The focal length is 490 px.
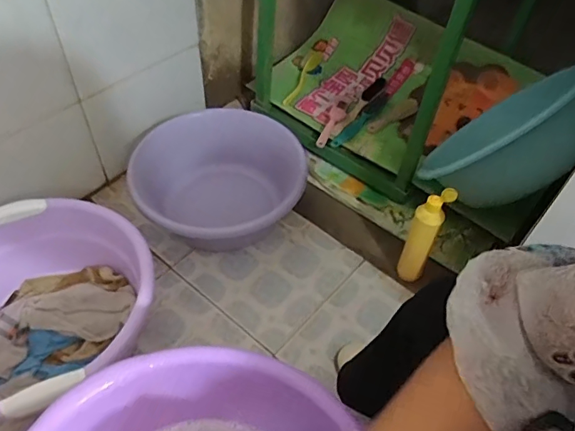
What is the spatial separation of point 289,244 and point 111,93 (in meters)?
0.495

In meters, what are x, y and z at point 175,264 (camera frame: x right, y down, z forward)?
(-0.238, 0.104, 1.033)

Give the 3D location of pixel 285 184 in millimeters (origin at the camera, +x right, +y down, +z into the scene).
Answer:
(-4, -71, 1129)

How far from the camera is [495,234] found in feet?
3.601

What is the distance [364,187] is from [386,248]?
0.166 meters

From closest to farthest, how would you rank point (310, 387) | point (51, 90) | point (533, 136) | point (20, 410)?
point (310, 387) → point (20, 410) → point (533, 136) → point (51, 90)

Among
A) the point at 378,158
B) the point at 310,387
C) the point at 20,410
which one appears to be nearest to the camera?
the point at 310,387

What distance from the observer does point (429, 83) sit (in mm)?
1247

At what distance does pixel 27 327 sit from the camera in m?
0.879

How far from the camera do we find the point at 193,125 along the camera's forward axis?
3.627 ft

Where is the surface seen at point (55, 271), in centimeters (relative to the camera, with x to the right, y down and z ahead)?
(-46.4, 11.3, 97.8)

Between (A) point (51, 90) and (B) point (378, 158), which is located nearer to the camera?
(A) point (51, 90)

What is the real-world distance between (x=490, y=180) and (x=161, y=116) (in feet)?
2.424

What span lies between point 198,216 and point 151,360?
68.9 cm

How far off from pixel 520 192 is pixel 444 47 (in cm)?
49.7

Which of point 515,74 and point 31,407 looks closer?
point 31,407

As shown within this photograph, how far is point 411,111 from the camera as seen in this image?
4.115ft

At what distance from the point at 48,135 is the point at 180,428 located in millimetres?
693

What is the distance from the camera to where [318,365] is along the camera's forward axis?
901 millimetres

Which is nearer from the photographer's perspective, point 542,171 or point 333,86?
point 542,171

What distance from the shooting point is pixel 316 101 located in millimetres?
1266

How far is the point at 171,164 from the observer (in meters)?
1.122

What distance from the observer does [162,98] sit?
1121mm
